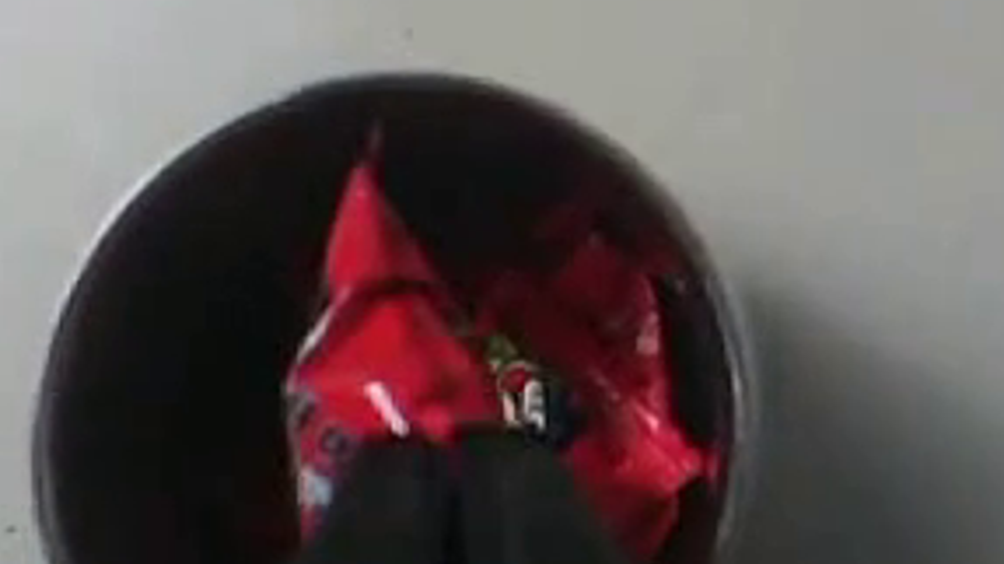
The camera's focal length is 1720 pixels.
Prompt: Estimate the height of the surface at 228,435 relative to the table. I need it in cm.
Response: 4.4 centimeters

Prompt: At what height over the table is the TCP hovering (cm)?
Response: 11.2 centimeters

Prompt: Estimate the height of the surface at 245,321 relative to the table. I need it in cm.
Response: 4.7 centimeters

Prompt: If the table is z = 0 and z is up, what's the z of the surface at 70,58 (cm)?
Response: 0.0 centimeters

